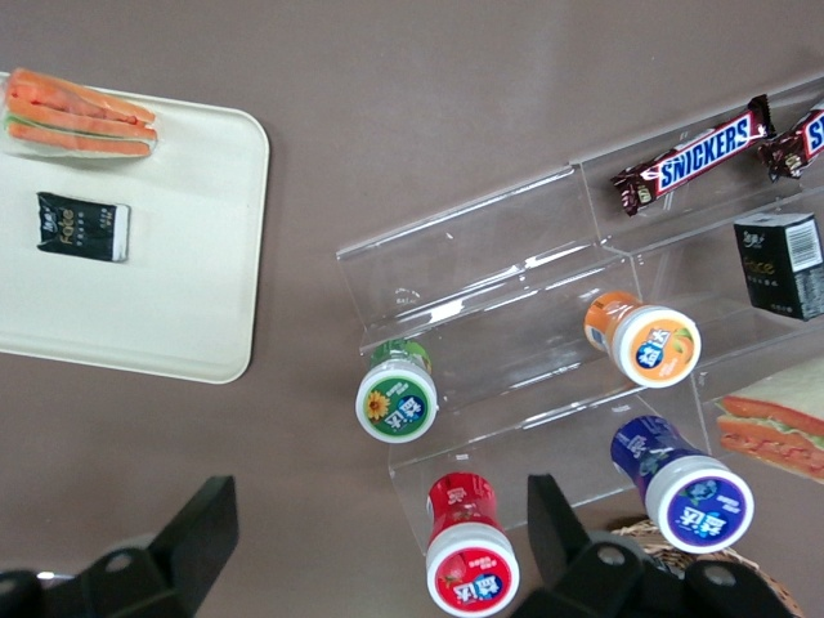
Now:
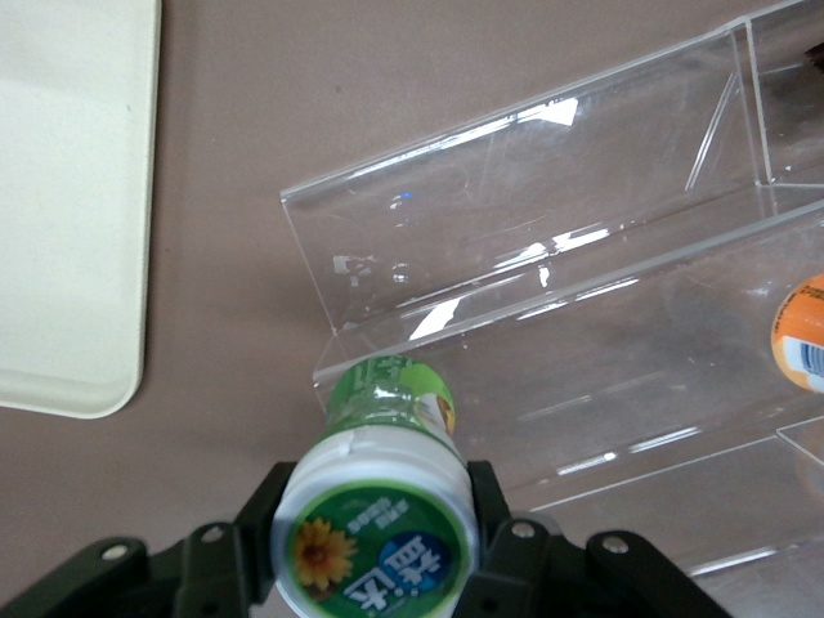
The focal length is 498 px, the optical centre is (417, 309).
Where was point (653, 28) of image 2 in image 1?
[538, 160]
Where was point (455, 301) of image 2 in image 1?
[431, 311]
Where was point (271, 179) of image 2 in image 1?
[327, 243]
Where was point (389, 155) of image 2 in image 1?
[394, 229]
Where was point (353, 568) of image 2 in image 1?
[388, 410]
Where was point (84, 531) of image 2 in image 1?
[210, 455]
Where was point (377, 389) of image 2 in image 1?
[394, 350]
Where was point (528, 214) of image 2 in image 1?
[473, 261]
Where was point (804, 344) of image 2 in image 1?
[592, 328]
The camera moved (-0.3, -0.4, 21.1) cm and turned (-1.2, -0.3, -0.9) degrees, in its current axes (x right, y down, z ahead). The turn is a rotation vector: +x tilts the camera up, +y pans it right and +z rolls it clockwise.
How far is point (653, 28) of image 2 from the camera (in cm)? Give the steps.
Match in image 1: (538, 160)
Lens distortion: small
With the camera's turn undone = (538, 160) rotated by (1.2, 0.3, 0.9) degrees = (544, 150)
Shift in y = 150 - 28 = 122 px
Pixels from centre = 150 - 309 = -159 px
Depth = (focal length × move down - pixels from centre × move ahead) / shift = (498 × (-0.4) - (-159) × 21.1) / 122 = (-199.2 - (-3354.9)) / 122 = 3155.7 / 122 = 25.9 cm
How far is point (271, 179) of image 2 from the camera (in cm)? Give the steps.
Match in image 1: (327, 243)
Lens distortion: small
With the camera's turn undone = (327, 243) rotated by (1.2, 0.3, 0.9) degrees = (331, 231)
Shift in x = 331 - 271 = 60 px
Pixels from centre = 331 - 417 = -86 px
Depth = (focal length × move right - pixels from centre × move ahead) / shift = (498 × (-0.3) - (-86) × 21.1) / 60 = (-149.4 - (-1814.6)) / 60 = 1665.2 / 60 = 27.8 cm
